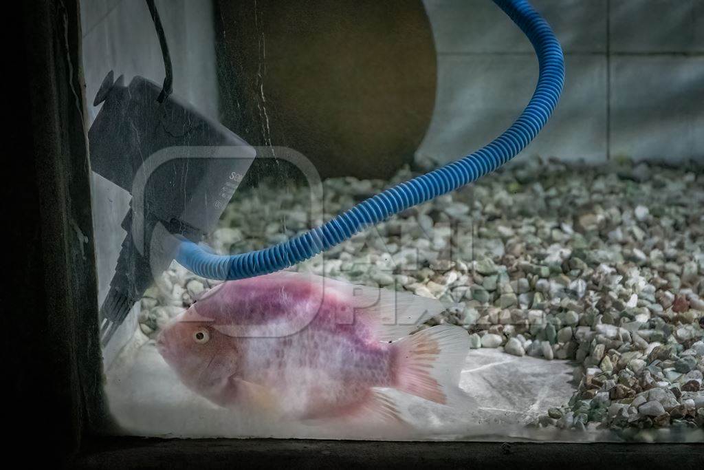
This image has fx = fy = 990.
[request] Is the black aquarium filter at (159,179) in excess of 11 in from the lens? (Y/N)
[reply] Y
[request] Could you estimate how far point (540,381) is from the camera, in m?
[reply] around 0.696 m
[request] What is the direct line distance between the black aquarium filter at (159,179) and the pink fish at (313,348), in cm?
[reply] around 15.3 cm
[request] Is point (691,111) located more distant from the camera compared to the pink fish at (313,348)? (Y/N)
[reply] Y
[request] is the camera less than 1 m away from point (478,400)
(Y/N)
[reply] Y
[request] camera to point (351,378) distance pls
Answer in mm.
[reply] around 646 mm
